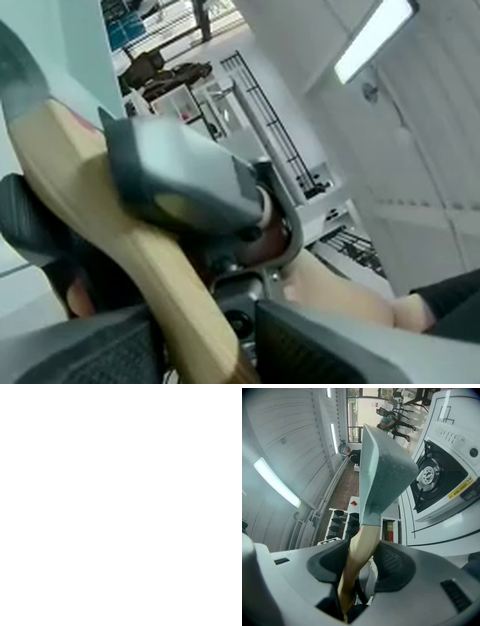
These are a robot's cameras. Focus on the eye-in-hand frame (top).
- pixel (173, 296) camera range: 99 millimeters
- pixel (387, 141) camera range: 2900 millimeters
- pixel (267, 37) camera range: 3678 millimeters
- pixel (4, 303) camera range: 265 millimeters
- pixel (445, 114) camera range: 1919 millimeters
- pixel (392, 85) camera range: 2316 millimeters
